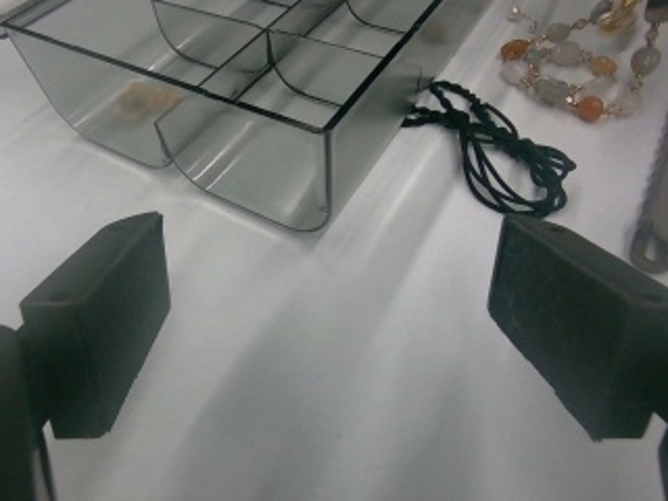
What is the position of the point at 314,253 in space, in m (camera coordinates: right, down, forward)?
(-0.006, 0.001, 0.138)

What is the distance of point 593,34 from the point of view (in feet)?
0.67

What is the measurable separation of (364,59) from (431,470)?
124mm

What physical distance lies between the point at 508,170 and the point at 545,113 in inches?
1.43

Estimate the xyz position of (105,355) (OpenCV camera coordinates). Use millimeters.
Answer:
(-35, 16, 66)

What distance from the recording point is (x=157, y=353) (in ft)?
0.39

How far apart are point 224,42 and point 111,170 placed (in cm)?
7.0

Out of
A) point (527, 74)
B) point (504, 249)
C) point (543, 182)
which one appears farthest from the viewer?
point (527, 74)

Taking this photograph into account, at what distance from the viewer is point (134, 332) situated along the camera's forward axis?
0.08m

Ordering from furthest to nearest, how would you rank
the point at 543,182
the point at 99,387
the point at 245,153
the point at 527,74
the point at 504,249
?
1. the point at 527,74
2. the point at 543,182
3. the point at 245,153
4. the point at 504,249
5. the point at 99,387

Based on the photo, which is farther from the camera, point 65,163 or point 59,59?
point 65,163

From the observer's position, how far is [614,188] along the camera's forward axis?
5.98 inches

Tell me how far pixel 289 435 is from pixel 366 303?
4.1 centimetres

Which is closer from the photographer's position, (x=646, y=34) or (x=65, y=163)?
(x=65, y=163)

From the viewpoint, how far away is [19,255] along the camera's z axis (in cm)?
13.8

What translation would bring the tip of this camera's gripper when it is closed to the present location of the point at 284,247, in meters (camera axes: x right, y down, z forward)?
(-0.016, -0.003, 0.027)

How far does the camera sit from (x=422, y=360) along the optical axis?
11.8 centimetres

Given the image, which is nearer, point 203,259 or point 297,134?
point 297,134

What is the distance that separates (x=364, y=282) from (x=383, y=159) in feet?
0.17

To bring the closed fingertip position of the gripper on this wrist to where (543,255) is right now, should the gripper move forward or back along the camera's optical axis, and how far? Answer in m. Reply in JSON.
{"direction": "back", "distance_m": 0.035}

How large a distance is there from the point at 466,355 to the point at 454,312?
13 millimetres

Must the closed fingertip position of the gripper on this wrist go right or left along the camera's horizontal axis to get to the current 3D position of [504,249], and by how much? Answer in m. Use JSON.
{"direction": "right", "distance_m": 0.031}

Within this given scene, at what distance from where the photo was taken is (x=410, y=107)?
16.5cm

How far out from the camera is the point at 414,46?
0.13 meters

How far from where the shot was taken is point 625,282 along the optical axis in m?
0.07

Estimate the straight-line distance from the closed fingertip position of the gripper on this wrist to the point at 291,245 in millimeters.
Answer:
31

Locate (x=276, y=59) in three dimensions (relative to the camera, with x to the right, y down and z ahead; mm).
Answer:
(-22, -73, 171)
